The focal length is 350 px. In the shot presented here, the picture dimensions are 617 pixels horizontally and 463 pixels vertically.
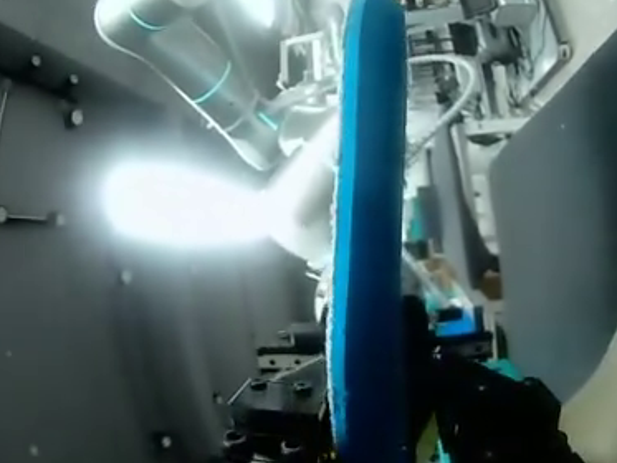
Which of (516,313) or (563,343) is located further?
(516,313)

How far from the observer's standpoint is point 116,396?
235.5 centimetres

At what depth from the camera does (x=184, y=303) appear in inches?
131.77

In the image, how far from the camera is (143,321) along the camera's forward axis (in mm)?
2860

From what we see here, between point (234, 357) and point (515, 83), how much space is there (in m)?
4.166

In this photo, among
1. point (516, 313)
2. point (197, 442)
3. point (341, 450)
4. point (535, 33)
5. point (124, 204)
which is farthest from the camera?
point (197, 442)

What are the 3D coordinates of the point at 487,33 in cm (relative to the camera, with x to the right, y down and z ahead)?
(102.2, -123.5, 168.8)

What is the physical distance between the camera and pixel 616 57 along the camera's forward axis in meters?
0.139

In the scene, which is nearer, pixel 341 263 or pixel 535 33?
pixel 341 263

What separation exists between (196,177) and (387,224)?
4064mm

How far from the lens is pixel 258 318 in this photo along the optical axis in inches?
195.51

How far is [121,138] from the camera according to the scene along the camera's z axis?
110.24 inches

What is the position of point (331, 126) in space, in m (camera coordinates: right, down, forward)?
(0.021, -0.106, 0.345)

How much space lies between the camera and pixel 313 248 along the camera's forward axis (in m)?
0.358

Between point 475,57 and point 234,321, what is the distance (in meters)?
3.936

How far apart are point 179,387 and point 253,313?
6.172 feet

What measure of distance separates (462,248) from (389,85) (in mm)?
1243

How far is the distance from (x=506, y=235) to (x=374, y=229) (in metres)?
0.547

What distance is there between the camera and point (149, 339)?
9.468 feet

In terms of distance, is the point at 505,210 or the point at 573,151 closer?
the point at 573,151

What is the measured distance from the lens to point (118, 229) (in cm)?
273.6

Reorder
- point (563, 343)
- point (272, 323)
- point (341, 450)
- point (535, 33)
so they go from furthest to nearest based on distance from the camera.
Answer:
1. point (272, 323)
2. point (535, 33)
3. point (563, 343)
4. point (341, 450)

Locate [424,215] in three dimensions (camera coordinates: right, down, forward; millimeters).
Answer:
(747, -102, 2178)
